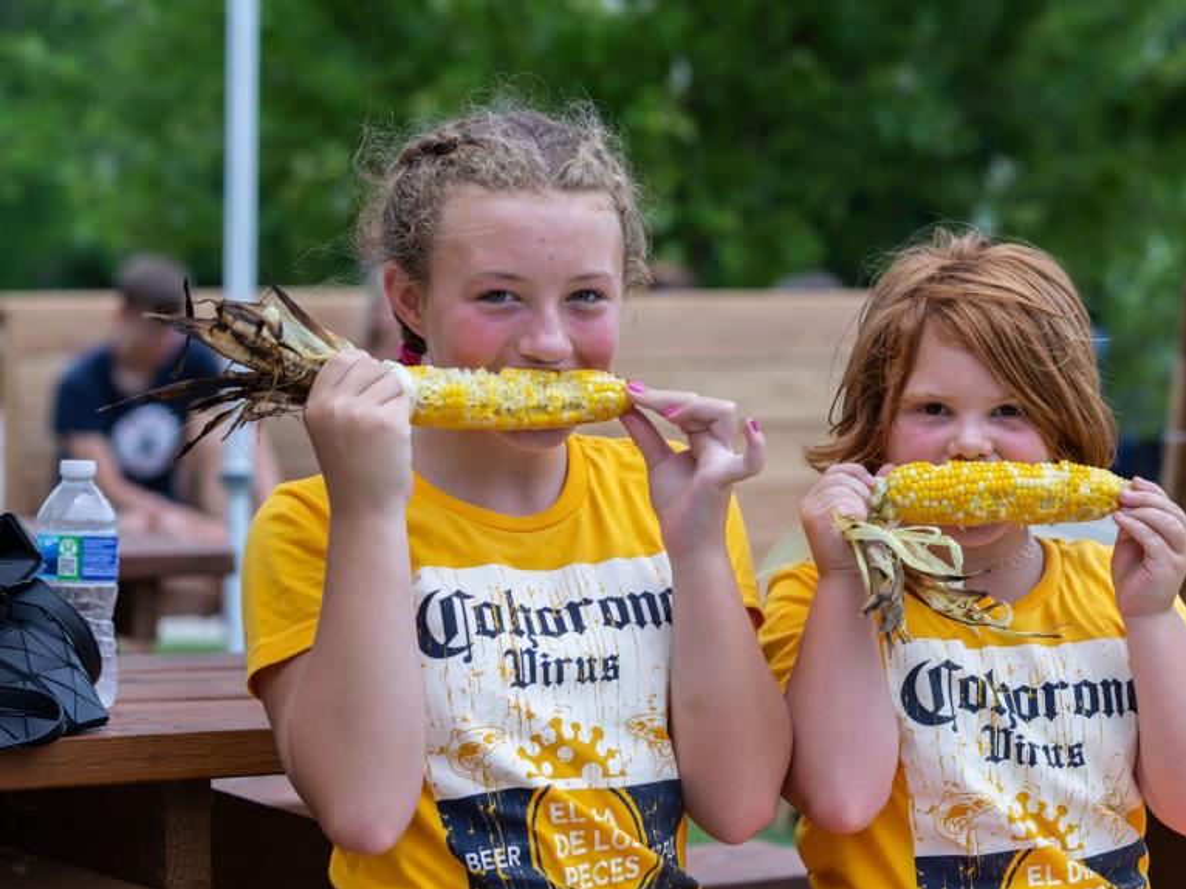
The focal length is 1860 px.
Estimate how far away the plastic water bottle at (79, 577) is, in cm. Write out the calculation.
Endpoints: (96, 465), (96, 690)
Actual span: about 31.8 cm
Span in pixels = 690 - 465 = 225 px
Depth = focal length * actual span / span in pixels = 1860 * 31.8 / 225 = 262.9 cm
